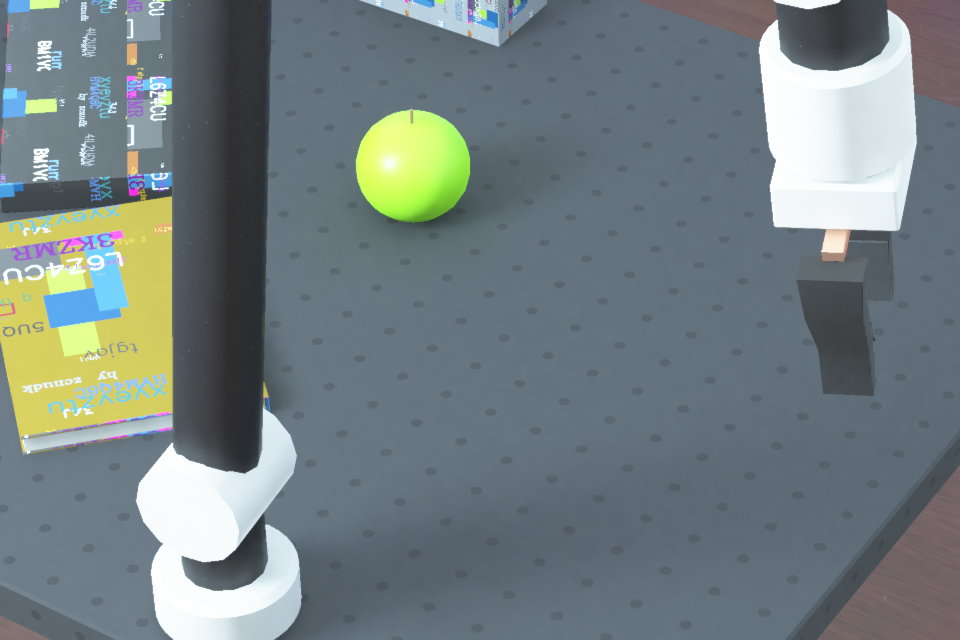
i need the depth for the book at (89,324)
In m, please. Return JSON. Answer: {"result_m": 2.01}
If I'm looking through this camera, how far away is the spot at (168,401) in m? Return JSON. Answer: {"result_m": 1.95}
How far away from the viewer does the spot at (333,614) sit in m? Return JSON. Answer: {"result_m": 1.82}
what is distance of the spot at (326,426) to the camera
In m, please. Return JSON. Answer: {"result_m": 1.95}
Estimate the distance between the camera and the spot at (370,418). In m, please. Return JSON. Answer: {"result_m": 1.95}
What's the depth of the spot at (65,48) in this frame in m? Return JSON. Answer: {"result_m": 2.23}
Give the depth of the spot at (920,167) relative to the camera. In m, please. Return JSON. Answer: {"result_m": 2.15}
